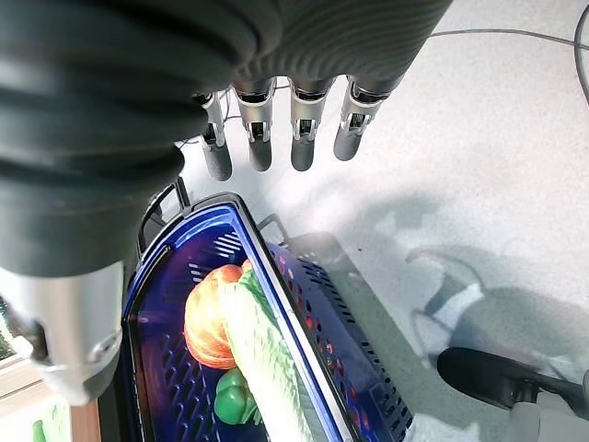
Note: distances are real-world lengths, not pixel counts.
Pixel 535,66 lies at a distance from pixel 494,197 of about twenty-eight centimetres.
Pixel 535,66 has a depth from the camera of fifty-seven centimetres.
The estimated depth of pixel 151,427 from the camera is forty-one centimetres.
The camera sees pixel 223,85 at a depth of seven centimetres.
